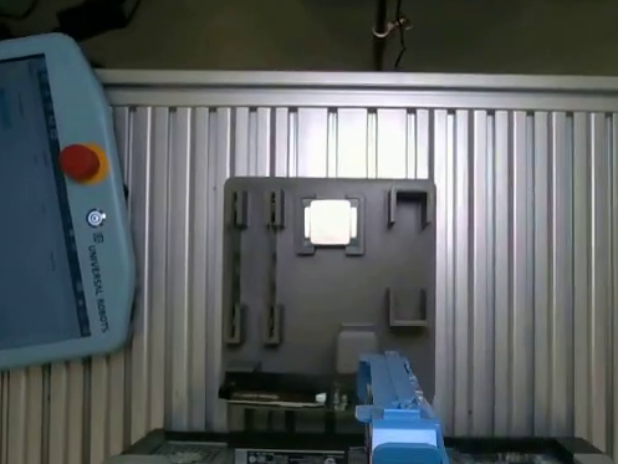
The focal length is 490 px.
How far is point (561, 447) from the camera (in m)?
0.444
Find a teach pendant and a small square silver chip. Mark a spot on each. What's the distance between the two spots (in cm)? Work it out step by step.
Teach pendant: pixel (29, 205), depth ≈ 44.4 cm
Small square silver chip: pixel (330, 223), depth ≈ 45.8 cm
Difference in the image plane ≈ 27.5 cm
Depth difference = 45.8 - 44.4 = 1.4 cm
Straight-line distance = √(difference in the image plane² + depth difference²) = √(27.5² + 1.4²) = 27.5 cm
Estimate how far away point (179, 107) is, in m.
0.480
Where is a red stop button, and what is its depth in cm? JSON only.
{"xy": [82, 162], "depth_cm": 42.0}
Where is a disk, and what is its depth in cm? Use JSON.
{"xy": [402, 445], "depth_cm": 11.1}
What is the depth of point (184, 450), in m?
0.440
